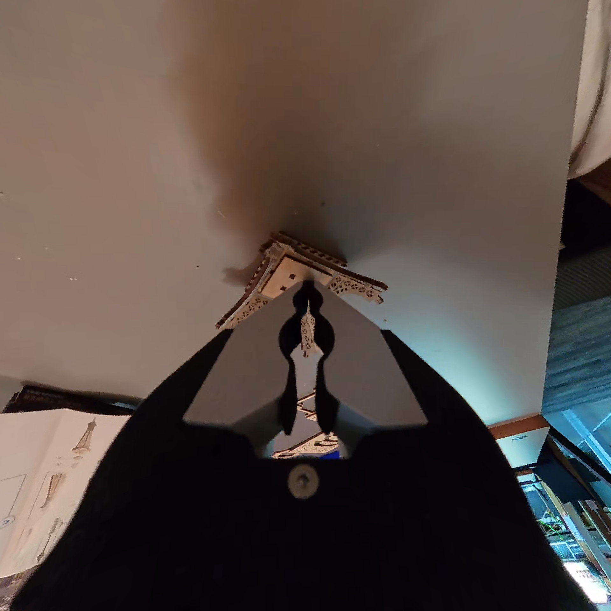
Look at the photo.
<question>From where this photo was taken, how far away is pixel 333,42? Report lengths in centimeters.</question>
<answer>8.6 cm</answer>
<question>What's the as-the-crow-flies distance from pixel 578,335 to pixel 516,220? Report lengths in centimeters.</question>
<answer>274.9 cm</answer>
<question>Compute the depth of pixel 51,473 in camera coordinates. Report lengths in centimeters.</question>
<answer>22.5 cm</answer>
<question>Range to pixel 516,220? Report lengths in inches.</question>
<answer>6.0 in</answer>
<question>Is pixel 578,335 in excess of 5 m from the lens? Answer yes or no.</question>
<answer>no</answer>
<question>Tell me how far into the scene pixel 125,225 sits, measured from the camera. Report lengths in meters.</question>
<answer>0.123 m</answer>
